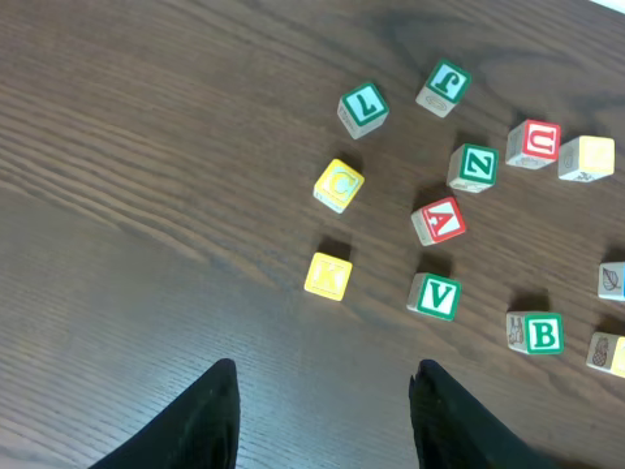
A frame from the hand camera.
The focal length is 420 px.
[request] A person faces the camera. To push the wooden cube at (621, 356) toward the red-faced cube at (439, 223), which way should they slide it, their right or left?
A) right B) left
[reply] A
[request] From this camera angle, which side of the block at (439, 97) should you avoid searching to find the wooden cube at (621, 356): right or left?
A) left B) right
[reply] A
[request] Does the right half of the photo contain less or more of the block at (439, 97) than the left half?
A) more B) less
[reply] A
